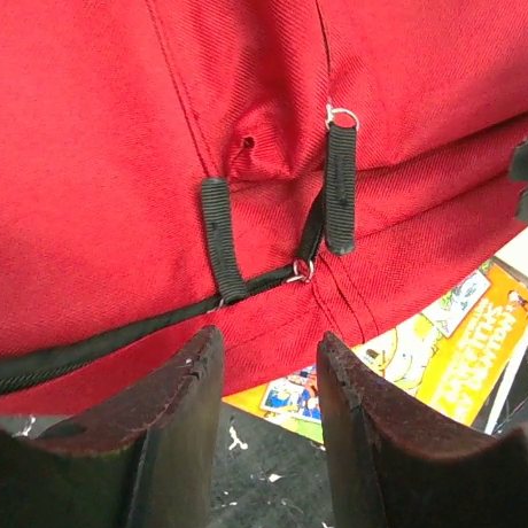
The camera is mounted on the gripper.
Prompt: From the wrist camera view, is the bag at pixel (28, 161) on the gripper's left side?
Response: Yes.

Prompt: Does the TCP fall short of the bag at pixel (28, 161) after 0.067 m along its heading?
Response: No.

